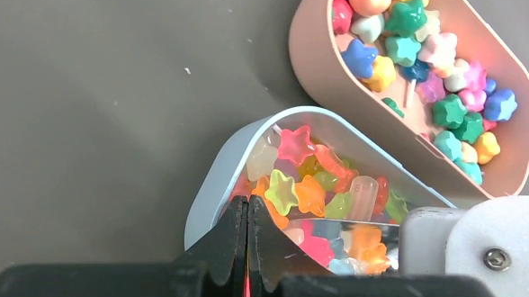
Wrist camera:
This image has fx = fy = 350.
[request] If the gripper were to line up with the pale blue tray at (210,186), would it shift left or right?
[reply] left
[request] How far forward along the approach axis does the pale blue tray at (210,186) sit relative to the gripper's fingertips? (in centimetres) Digits only.
[reply] 1.3
